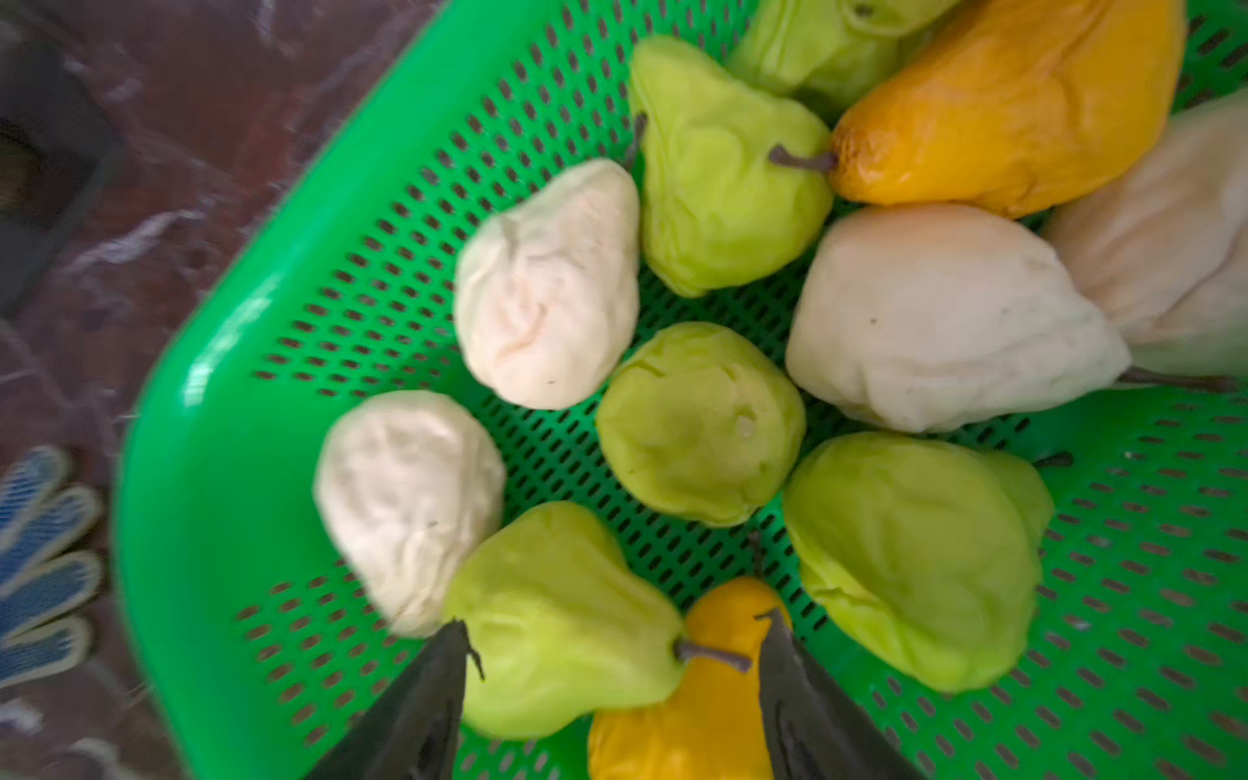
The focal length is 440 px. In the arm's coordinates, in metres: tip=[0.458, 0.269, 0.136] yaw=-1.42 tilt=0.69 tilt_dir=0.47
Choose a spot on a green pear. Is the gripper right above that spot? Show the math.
Green pear: at (560, 635)
Going straight down, the gripper lands at: (644, 597)
Gap right in the picture: about -0.023 m
Gap up in the picture: about -0.009 m
Picture right, in the arm's axes = (cos(yaw), sin(yaw)) = (cos(-1.42), sin(-1.42)) = (0.150, -0.989)
Picture up, in the arm's axes = (-sin(yaw), cos(yaw)) = (0.989, 0.150)
Move = gap right * picture right + gap up * picture up = -0.023 * (0.150, -0.989) + (-0.009) * (0.989, 0.150) = (-0.012, 0.021) m
New position = tip + move = (0.458, 0.269) + (-0.012, 0.021) = (0.446, 0.290) m
Length of the move = sqrt((-0.012)^2 + 0.021^2) = 0.024 m
Lined up (within 0.02 m)? 0.024 >= 0.02, so no
